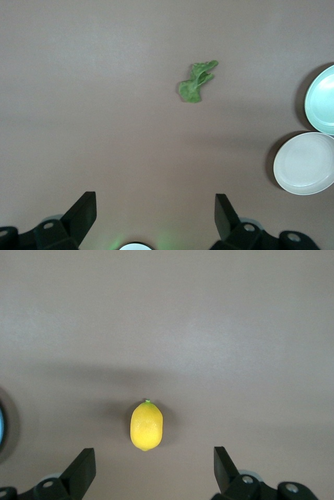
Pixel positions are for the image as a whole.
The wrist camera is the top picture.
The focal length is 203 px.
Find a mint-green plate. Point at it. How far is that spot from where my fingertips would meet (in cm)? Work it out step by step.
Where the fingertips would meet: at (155, 203), depth ≈ 16.4 cm
Mint-green plate: at (321, 99), depth ≈ 55.3 cm
Forward = object depth − fingertip depth = 55.3 − 16.4 = 38.9 cm
Right of the fingertips ≈ 43.1 cm
Down from the fingertips ≈ -14.0 cm
Straight-line distance = √(forward² + right² + down²) = √(38.9² + 43.1² + (-14.0)²) = 59.7 cm
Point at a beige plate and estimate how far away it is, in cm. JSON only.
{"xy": [305, 163], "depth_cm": 60.1}
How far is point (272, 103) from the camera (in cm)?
56.7
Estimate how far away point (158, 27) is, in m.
0.528
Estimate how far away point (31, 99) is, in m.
0.584
